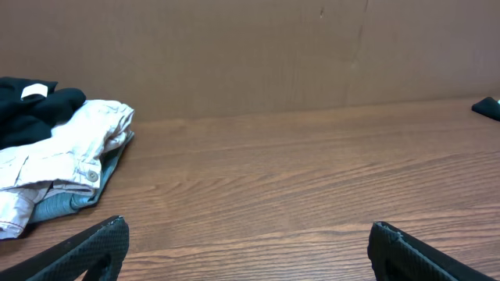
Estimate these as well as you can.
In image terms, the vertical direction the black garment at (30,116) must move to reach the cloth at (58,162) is down.
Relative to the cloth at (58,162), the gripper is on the right.
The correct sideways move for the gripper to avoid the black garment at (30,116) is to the right.
